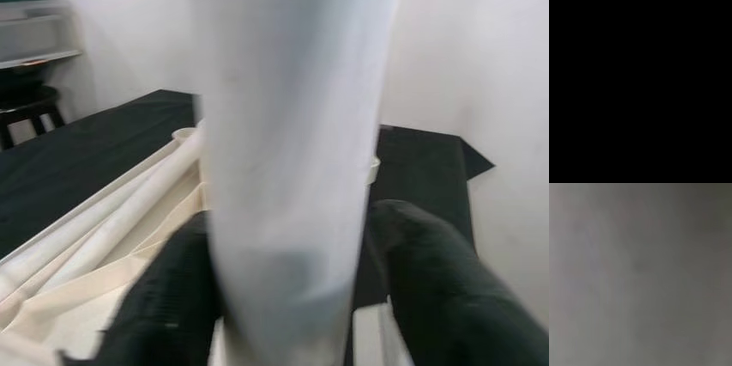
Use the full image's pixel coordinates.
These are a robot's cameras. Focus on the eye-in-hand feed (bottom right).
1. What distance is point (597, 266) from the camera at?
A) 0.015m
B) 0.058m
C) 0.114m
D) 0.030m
B
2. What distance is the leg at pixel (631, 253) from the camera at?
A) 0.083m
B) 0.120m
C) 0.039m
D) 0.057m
D
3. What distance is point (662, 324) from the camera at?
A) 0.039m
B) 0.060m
B
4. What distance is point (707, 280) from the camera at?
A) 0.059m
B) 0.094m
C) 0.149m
A
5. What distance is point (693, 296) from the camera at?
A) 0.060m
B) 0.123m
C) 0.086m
A
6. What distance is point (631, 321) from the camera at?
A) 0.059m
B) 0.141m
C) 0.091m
A
